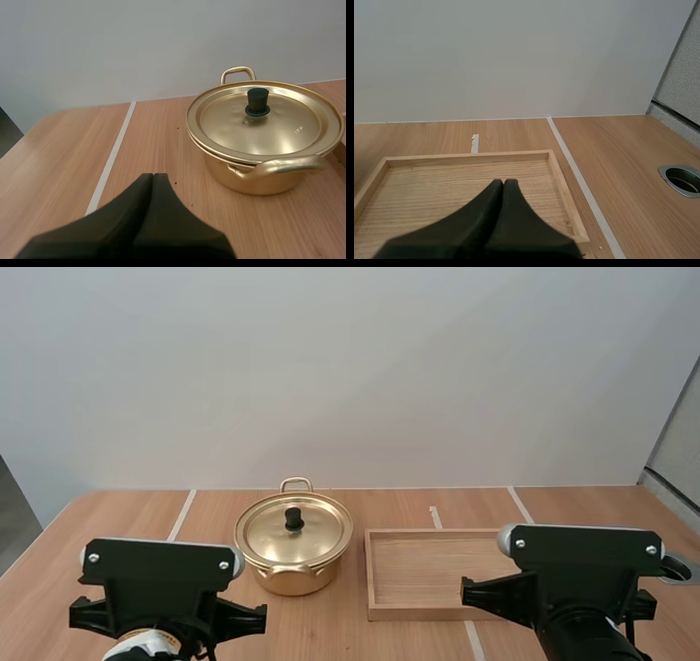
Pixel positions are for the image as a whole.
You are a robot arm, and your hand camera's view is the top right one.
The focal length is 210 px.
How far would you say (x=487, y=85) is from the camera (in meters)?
0.429

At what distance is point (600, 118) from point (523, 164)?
271 mm

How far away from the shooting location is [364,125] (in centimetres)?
42.0

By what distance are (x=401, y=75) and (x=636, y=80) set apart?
1.619 ft

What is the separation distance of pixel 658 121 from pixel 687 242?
33.3 cm

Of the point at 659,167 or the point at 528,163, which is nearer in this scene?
the point at 528,163

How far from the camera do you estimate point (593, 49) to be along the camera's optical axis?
416mm

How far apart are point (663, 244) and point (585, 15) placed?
0.375 meters

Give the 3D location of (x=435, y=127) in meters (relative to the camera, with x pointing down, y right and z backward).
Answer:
(-0.008, -0.190, -0.430)

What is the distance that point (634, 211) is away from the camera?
28.6 cm

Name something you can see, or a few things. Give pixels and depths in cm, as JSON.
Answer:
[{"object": "wooden tray", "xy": [468, 157], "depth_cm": 32.4}]

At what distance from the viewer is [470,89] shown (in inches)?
16.84

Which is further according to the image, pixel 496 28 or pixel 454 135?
pixel 454 135

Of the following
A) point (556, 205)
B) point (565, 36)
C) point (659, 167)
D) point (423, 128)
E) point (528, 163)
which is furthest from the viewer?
point (423, 128)

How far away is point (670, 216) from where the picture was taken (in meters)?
0.282

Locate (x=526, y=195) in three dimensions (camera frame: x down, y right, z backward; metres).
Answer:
(0.087, -0.003, -0.284)

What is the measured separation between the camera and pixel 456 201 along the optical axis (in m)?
0.269

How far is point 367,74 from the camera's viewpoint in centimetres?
38.0
